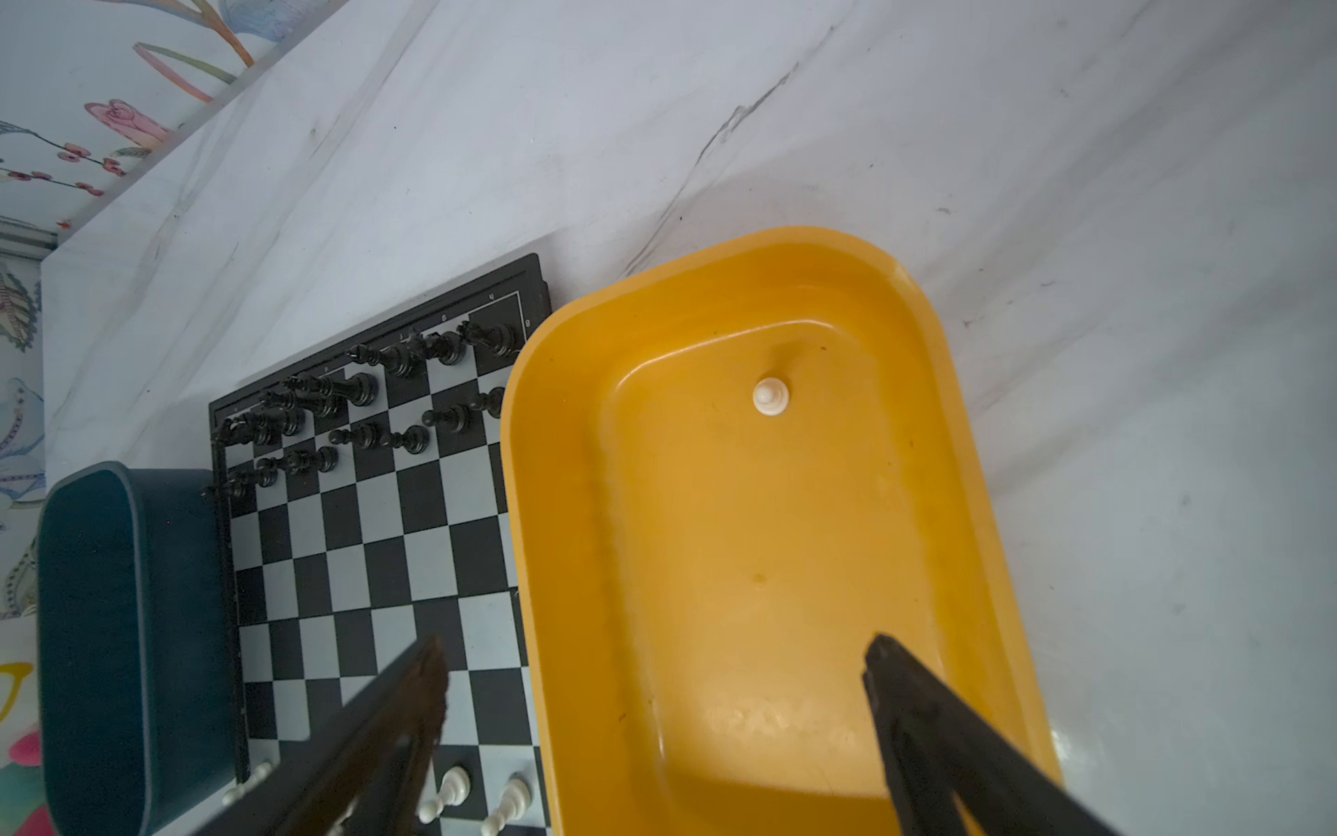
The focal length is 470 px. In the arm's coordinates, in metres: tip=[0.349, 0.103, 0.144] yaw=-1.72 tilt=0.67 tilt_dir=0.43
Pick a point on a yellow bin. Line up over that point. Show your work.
Yellow bin: at (723, 579)
Going straight down, the gripper lands at: (759, 536)
Gap right in the picture ~ -0.017 m
Gap up in the picture ~ -0.020 m
Picture right, in the arm's axes = (cos(yaw), sin(yaw)) = (cos(-1.72), sin(-1.72)) = (-0.149, -0.989)
Picture up, in the arm's axes = (-sin(yaw), cos(yaw)) = (0.989, -0.149)
Move = gap right * picture right + gap up * picture up = -0.017 * (-0.149, -0.989) + (-0.020) * (0.989, -0.149) = (-0.017, 0.020) m
Goal = tip + move = (0.349, 0.103) + (-0.017, 0.020) = (0.332, 0.123) m
Distance to move = sqrt((-0.017)**2 + 0.020**2) = 0.026 m
Lined up before moving (within 0.02 m)? 0.026 >= 0.02, so no
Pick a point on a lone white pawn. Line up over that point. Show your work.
Lone white pawn: at (770, 398)
Going straight down, the gripper lands at: (759, 536)
Gap right in the picture ~ 0.009 m
Gap up in the picture ~ 0.057 m
Picture right, in the arm's axes = (cos(yaw), sin(yaw)) = (cos(-1.72), sin(-1.72)) = (-0.149, -0.989)
Picture up, in the arm's axes = (-sin(yaw), cos(yaw)) = (0.989, -0.149)
Move = gap right * picture right + gap up * picture up = 0.009 * (-0.149, -0.989) + 0.057 * (0.989, -0.149) = (0.055, -0.017) m
Goal = tip + move = (0.349, 0.103) + (0.055, -0.017) = (0.404, 0.086) m
Distance to move = sqrt(0.055**2 + (-0.017)**2) = 0.058 m
Lined up before moving (within 0.02 m)? 0.058 >= 0.02, so no
